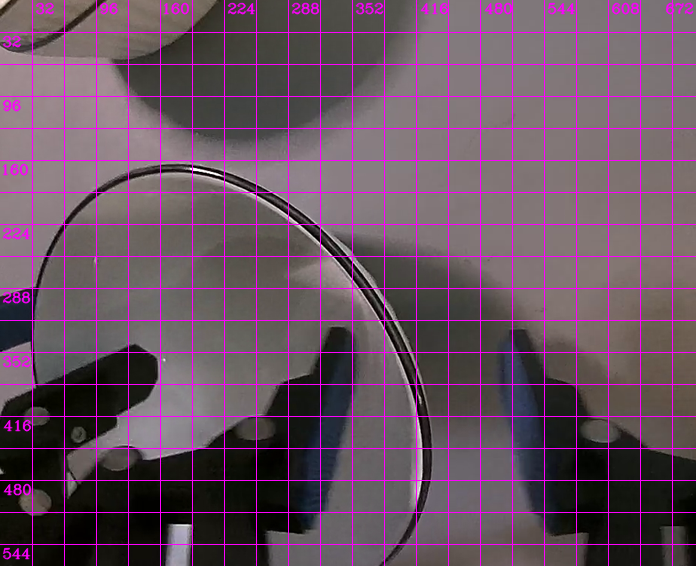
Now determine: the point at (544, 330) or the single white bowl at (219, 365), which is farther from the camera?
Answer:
the single white bowl at (219, 365)
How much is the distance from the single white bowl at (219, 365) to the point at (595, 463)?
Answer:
0.126 m
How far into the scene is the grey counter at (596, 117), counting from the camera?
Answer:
0.119 m
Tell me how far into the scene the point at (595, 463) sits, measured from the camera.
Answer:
0.072 m
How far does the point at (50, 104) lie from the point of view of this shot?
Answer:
0.170 m
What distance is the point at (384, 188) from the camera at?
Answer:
0.138 m
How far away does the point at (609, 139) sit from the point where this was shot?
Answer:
0.119 m
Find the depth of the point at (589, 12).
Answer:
0.114 m
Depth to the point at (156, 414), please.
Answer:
0.153 m
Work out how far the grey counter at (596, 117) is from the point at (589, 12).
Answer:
0.036 m
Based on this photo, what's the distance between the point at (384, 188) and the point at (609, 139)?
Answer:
0.071 m
